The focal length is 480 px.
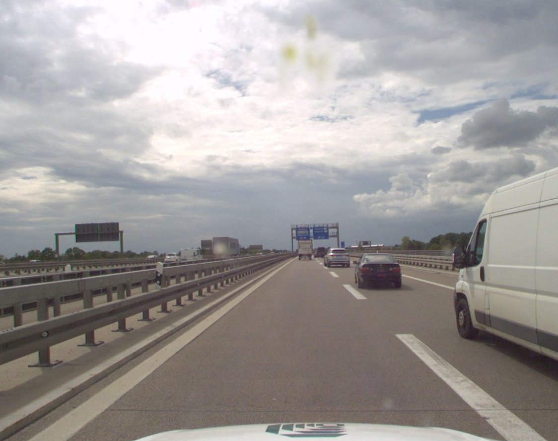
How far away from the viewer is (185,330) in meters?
9.14

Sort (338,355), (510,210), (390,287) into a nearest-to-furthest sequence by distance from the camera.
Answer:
1. (510,210)
2. (338,355)
3. (390,287)

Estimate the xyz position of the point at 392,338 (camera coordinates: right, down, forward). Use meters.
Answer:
(1.91, 1.95, 7.85)

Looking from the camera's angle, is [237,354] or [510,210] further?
[237,354]

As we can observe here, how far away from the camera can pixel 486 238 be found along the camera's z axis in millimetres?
7032

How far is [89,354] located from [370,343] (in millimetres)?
4154

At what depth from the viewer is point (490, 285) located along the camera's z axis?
22.0 ft

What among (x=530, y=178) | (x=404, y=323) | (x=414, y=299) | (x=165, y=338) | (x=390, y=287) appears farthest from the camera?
(x=390, y=287)

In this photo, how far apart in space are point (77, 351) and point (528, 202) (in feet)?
21.3

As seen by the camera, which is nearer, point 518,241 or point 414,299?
point 518,241

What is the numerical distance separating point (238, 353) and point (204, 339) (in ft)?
4.82

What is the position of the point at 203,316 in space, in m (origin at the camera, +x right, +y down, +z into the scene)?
(-1.71, 2.20, 11.15)

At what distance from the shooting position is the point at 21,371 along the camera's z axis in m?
5.88

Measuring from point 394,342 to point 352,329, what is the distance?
4.52ft

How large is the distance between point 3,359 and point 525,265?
18.9 feet

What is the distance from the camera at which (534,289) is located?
5379 millimetres

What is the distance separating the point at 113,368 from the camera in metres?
6.22

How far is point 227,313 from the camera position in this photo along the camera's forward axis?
38.4 ft

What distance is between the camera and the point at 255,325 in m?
9.63

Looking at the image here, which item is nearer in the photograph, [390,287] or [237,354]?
[237,354]

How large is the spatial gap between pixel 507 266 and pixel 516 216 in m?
0.66

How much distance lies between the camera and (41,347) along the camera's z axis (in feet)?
17.9

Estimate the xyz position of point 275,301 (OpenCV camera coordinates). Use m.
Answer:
(-0.07, 2.38, 14.26)
